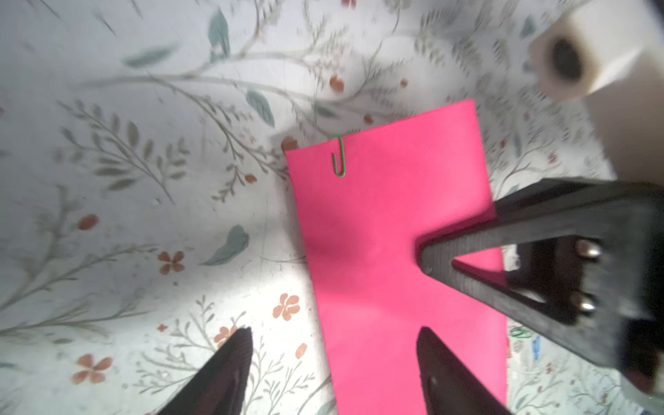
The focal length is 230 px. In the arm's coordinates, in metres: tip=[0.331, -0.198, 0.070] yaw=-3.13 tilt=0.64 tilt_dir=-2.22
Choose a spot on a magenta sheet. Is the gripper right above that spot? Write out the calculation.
Magenta sheet: at (377, 215)
Where the gripper would land: (294, 293)
Gap right in the picture ≈ 0.032 m
Gap up in the picture ≈ 0.047 m
Picture right, in the arm's axes = (cos(yaw), sin(yaw)) = (cos(-3.13), sin(-3.13)) = (-1.000, -0.012)
Picture up, in the arm's axes = (-sin(yaw), cos(yaw)) = (0.012, -1.000)
Move = gap right × picture right + gap up × picture up = 0.032 × (-1.000, -0.012) + 0.047 × (0.012, -1.000) = (-0.031, -0.047) m
Target = tip + move = (0.331, -0.198) + (-0.031, -0.047) = (0.300, -0.245) m
Length of the move = √((-0.031)² + (-0.047)²) = 0.056 m
Lined up (within 0.02 m)? 0.056 ≥ 0.02, so no
